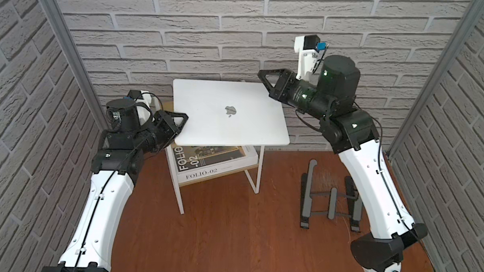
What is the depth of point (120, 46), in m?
0.918
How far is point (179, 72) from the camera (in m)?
0.998
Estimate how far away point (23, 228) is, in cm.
73.8
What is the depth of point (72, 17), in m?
0.859
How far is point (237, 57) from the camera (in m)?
0.946
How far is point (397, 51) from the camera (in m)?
0.935
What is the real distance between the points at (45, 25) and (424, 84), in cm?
121.6
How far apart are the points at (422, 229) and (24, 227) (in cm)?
91.3
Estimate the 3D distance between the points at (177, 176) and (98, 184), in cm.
38.0
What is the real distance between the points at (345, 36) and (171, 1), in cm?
53.1
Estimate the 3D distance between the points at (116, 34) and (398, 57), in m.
0.899
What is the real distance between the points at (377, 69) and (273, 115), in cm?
45.1
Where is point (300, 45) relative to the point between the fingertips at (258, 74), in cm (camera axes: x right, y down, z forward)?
8.3, -3.3, -7.1
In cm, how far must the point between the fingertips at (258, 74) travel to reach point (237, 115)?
15.1
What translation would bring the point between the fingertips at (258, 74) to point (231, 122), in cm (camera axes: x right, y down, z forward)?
-6.5, 8.9, 11.4
